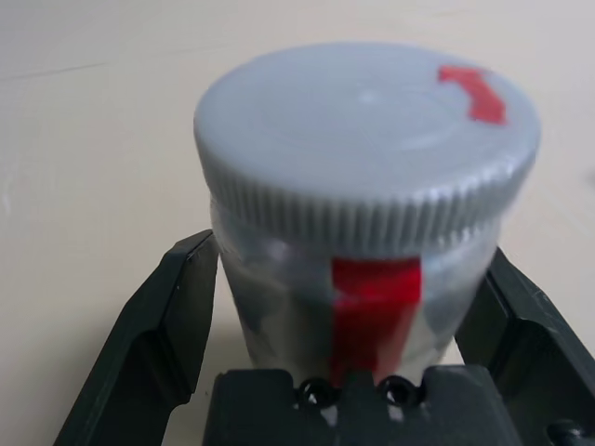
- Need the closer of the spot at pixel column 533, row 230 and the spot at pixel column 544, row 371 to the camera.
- the spot at pixel column 544, row 371
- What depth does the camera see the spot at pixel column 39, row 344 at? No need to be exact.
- 15 cm
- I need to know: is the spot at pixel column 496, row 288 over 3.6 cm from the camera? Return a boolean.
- true
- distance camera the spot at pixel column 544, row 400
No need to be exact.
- 7 cm
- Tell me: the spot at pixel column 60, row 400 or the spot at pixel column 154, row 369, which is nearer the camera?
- the spot at pixel column 154, row 369
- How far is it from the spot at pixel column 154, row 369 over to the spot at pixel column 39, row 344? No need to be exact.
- 10 cm
